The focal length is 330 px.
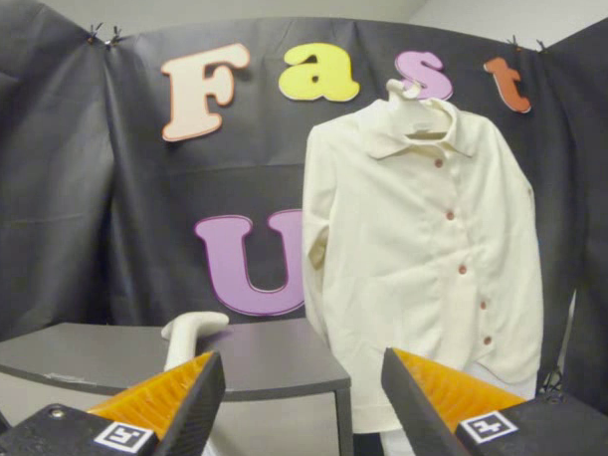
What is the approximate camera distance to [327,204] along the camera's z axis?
0.477 metres

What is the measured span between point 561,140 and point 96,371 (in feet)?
4.577

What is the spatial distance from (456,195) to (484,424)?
47.9 cm

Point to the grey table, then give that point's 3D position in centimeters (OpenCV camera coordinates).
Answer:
[279, 358], at (-3.0, 18.1, 36.4)

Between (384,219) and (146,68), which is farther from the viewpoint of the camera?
(146,68)

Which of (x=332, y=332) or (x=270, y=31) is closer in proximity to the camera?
(x=332, y=332)

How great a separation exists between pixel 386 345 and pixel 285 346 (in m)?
0.145

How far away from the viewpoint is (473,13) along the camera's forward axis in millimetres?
1289

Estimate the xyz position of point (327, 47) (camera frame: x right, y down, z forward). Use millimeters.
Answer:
(73, -629, 849)

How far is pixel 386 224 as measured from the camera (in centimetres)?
47.0

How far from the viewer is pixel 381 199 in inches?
18.81

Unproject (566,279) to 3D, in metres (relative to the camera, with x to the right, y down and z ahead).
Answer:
(0.913, 0.214, 0.850)

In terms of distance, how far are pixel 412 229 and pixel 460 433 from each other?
0.424 metres

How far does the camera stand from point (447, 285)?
1.510 feet

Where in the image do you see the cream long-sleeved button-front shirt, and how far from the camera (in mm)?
[421, 265], 461 mm

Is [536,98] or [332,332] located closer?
[332,332]

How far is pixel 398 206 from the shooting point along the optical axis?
477mm

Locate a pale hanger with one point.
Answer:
(415, 108)

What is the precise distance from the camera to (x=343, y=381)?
11.38 inches

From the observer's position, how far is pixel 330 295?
0.451 m
